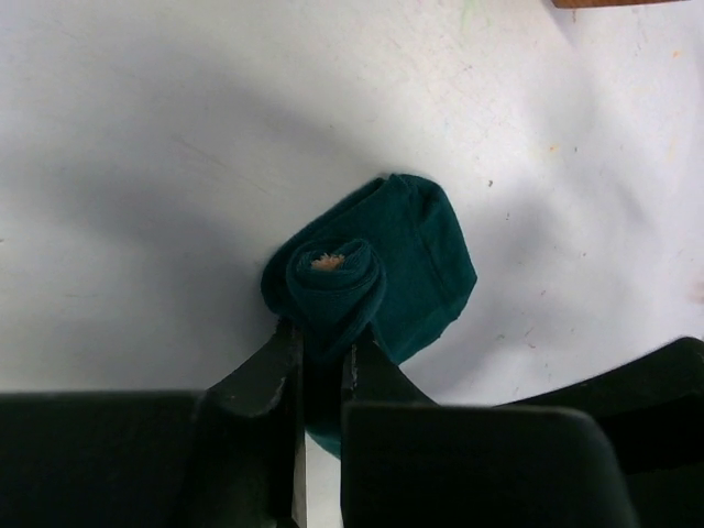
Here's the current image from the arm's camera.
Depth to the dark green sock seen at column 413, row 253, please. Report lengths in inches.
About 6.6in.
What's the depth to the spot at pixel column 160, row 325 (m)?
About 0.128m.
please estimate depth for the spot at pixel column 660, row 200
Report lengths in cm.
About 30.7cm.
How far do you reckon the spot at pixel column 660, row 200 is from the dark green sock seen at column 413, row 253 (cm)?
About 24.8cm.
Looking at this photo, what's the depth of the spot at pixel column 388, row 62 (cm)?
About 13.6cm.
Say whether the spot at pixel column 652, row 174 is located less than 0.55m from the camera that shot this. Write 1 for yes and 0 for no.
1
